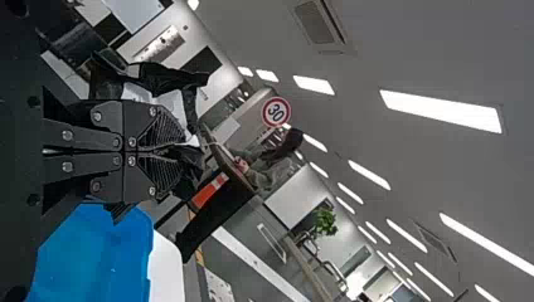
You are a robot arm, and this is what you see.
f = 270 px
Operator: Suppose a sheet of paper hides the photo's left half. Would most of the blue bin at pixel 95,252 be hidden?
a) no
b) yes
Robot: b)
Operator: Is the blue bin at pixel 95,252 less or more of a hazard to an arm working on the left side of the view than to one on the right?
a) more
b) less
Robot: a)
